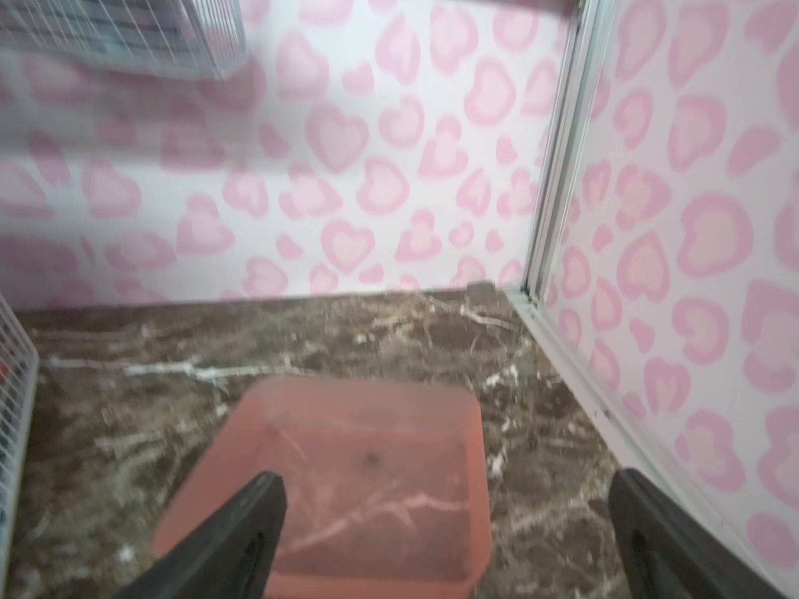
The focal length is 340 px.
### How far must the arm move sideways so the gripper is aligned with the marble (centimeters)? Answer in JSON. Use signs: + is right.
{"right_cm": -29.2}

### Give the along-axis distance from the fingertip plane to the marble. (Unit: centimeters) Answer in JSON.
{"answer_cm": 19.9}

